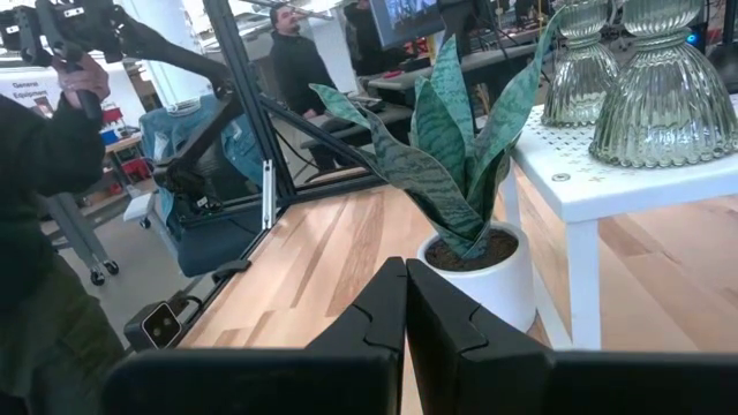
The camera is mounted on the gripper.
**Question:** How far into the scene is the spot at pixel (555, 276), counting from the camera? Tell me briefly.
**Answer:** About 36.9 centimeters.

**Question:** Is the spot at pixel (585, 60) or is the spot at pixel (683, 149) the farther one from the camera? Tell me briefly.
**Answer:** Farther: the spot at pixel (585, 60)

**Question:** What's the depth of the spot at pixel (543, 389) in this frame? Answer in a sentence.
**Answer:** I'd say 3.6 centimeters.

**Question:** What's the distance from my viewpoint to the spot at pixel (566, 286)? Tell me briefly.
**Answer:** Maybe 35.1 centimeters.

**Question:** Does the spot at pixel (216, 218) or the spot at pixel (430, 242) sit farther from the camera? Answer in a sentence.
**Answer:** The spot at pixel (216, 218) is more distant.

